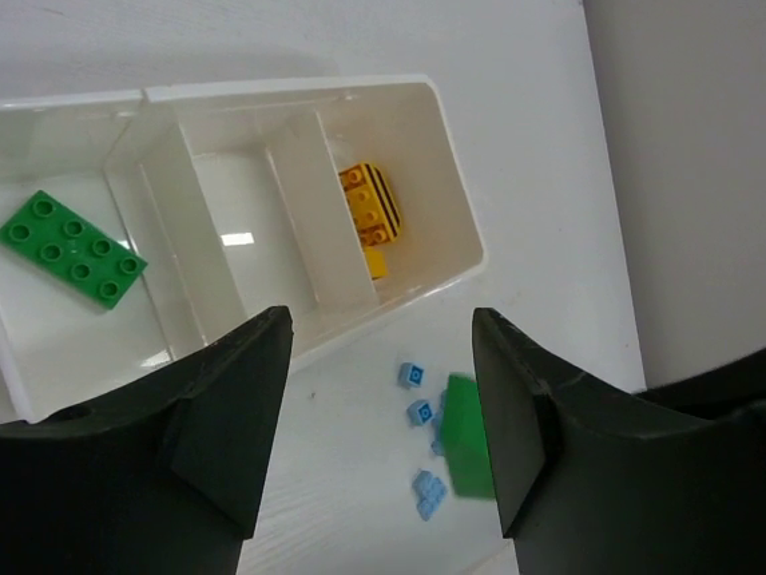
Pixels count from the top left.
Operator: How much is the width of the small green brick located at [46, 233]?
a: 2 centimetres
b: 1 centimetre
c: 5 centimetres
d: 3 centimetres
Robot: d
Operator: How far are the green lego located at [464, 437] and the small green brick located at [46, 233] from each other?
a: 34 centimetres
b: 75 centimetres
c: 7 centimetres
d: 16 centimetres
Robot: a
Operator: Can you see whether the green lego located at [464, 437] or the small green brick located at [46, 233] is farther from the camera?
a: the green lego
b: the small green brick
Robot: a
